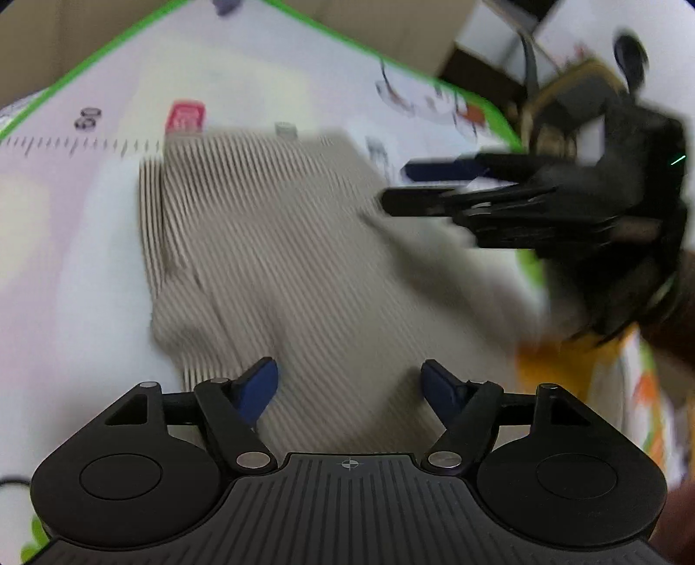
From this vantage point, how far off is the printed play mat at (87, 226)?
16.4 cm

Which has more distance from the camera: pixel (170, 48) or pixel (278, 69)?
pixel (278, 69)

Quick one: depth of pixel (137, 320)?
15.7 cm

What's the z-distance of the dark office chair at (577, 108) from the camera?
80.3 cm

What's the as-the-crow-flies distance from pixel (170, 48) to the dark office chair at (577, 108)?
121.6 cm

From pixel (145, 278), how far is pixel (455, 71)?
94.9 cm

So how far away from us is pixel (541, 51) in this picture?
77.8 cm

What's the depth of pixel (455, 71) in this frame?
74.5 cm

